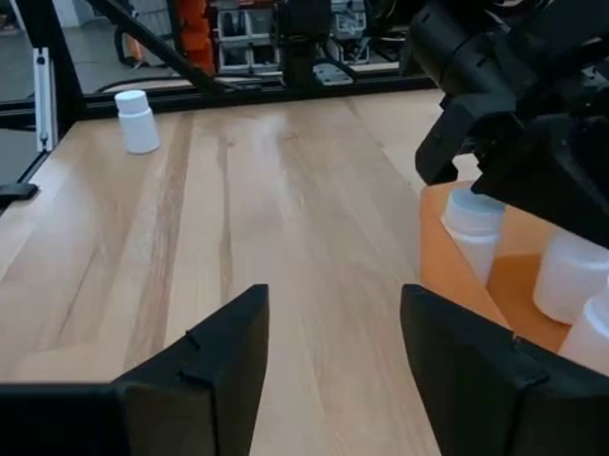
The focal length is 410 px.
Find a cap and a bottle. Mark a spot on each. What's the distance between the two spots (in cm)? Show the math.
Cap: at (132, 100), depth ≈ 48.4 cm
Bottle: at (473, 210), depth ≈ 24.7 cm
Difference across the image ≈ 33.2 cm
Depth difference = 48.4 - 24.7 = 23.7 cm
Distance = √(difference across the image² + depth difference²) = √(33.2² + 23.7²) = 40.8 cm
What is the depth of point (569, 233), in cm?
23.8
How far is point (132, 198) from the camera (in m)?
0.425
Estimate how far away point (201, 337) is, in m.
0.073
